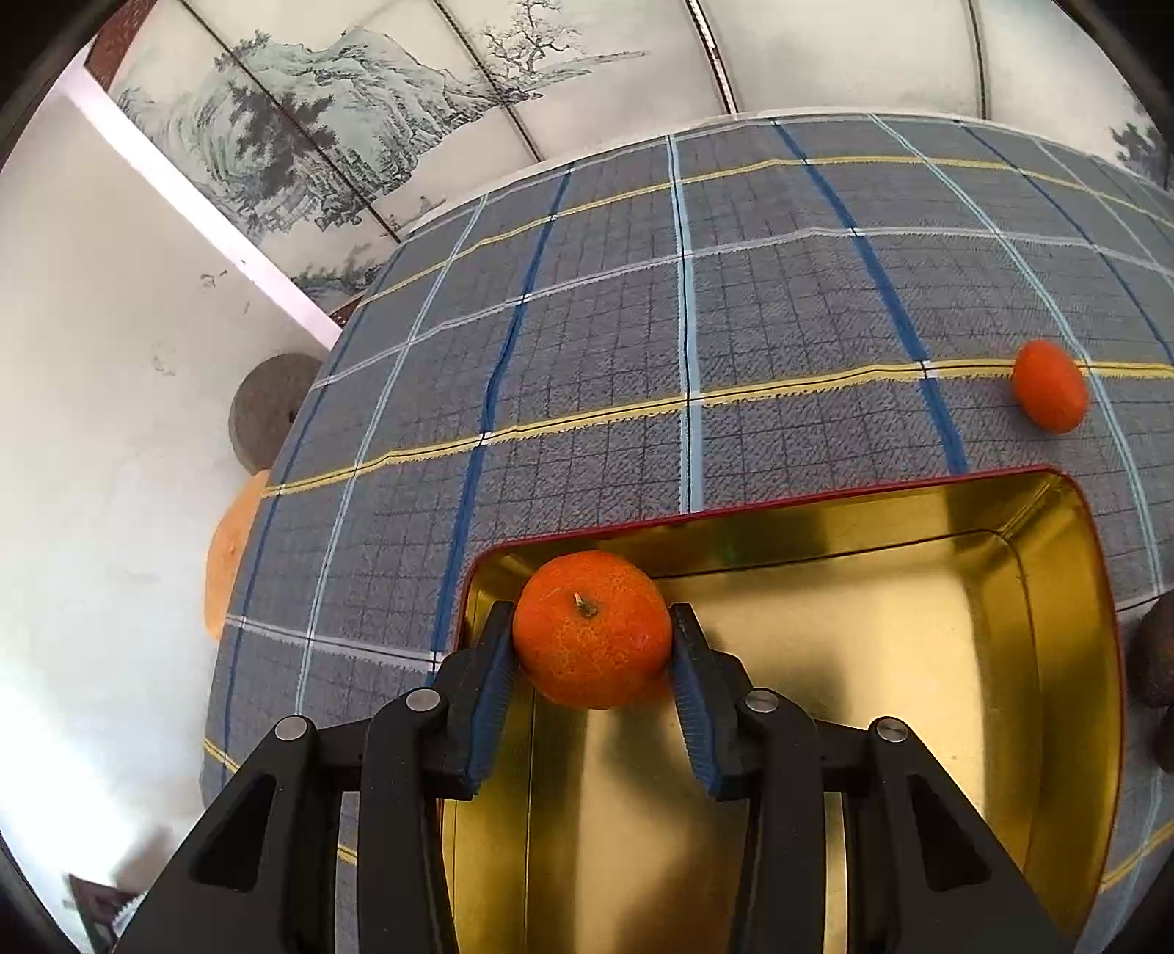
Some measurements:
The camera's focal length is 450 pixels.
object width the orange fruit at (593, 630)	3.6 cm
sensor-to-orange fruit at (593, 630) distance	9.3 cm
